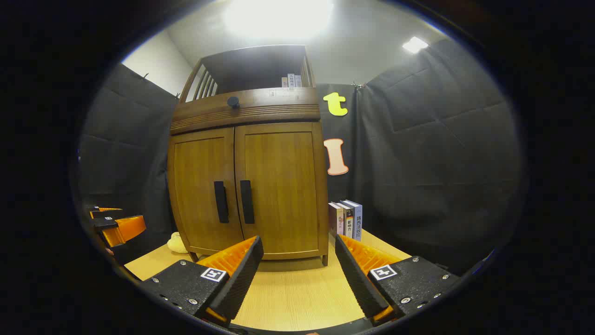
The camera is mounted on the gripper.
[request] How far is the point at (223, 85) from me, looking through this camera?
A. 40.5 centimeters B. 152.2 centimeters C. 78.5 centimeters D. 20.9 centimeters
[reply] C
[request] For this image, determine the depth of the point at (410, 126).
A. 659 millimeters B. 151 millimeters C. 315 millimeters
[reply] A
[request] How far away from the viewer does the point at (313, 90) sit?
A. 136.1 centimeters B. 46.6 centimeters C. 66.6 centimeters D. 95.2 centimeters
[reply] B
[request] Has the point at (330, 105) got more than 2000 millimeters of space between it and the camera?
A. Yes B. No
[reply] B
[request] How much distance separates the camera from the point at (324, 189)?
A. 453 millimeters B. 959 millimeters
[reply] A
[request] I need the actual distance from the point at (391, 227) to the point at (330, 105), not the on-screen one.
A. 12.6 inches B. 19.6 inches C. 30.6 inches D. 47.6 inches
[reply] D
